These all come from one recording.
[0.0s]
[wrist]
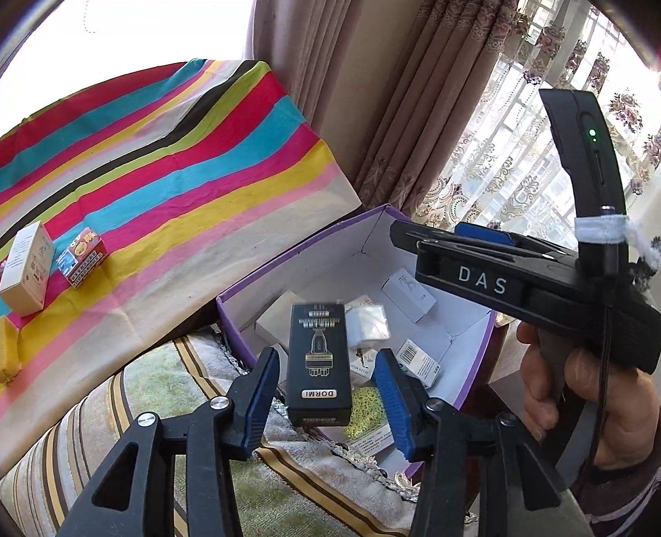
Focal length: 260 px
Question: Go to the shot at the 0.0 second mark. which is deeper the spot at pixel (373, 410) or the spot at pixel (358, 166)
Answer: spot at pixel (358, 166)

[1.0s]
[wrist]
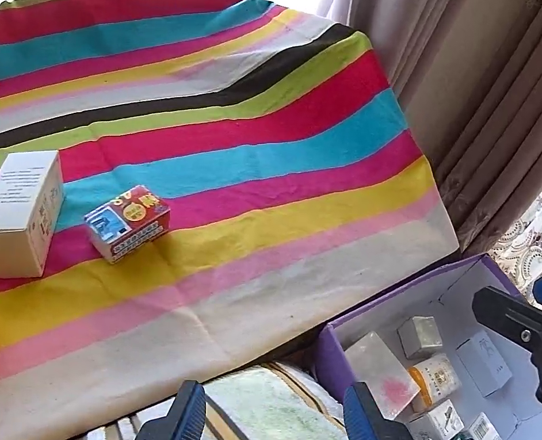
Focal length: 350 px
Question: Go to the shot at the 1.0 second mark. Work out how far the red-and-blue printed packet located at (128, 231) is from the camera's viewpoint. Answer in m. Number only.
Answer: 0.242

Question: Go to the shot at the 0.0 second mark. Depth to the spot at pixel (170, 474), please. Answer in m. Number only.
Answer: 0.049

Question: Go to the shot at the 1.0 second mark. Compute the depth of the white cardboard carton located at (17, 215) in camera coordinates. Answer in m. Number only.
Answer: 0.198

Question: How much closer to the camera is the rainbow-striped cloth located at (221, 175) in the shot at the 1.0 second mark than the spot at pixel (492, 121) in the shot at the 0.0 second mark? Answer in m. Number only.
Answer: 0.348

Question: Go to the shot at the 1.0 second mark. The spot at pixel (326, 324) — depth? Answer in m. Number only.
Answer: 0.273

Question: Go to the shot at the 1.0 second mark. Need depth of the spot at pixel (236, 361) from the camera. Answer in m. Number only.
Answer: 0.221

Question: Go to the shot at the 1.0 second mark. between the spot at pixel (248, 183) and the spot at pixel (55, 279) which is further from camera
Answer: spot at pixel (248, 183)

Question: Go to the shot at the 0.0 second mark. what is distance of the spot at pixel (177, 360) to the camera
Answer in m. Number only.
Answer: 0.160

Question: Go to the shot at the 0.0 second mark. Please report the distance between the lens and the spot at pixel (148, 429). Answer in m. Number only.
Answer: 0.053

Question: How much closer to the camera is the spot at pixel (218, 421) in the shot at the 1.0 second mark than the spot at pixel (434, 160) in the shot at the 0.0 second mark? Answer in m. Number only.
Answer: 0.686

